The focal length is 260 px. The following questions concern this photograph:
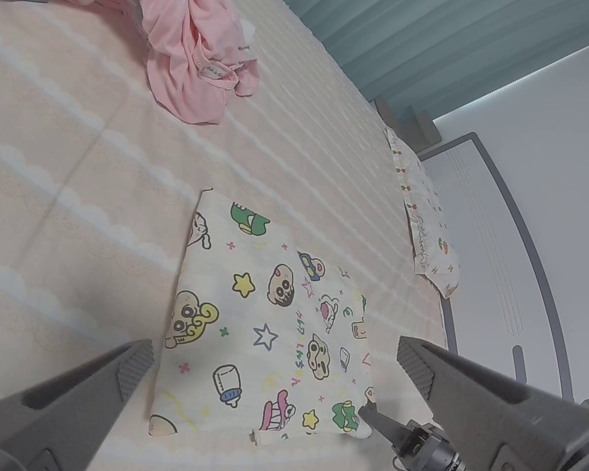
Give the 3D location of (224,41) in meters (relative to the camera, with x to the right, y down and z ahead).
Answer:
(-0.079, -0.224, 0.248)

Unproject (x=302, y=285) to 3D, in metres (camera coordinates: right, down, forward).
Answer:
(0.010, 0.058, 0.306)

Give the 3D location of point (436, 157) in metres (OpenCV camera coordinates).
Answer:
(0.868, -0.457, 1.441)

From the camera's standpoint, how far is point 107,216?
0.603ft

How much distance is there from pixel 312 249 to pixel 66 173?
0.33 m

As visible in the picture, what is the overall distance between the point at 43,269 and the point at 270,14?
2.995ft

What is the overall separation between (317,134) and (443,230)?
767 mm

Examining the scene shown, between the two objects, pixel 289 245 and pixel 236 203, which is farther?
pixel 289 245

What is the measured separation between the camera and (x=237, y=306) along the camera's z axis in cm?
22.1

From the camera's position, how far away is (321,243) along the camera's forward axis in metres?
0.43

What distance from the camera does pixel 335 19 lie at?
1123 millimetres

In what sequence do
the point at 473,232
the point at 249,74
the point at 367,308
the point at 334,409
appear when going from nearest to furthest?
the point at 334,409
the point at 249,74
the point at 367,308
the point at 473,232

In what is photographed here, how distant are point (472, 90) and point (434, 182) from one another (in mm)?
760

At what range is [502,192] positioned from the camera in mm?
1101

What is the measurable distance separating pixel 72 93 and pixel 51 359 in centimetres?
23.0

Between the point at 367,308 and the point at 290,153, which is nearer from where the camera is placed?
the point at 290,153

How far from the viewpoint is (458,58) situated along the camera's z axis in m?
1.24

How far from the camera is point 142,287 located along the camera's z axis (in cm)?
19.2

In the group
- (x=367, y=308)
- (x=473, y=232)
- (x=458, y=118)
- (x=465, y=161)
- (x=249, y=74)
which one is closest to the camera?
(x=249, y=74)

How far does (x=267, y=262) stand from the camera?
0.883ft

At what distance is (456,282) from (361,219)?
73.9 centimetres

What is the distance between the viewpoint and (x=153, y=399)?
0.545ft
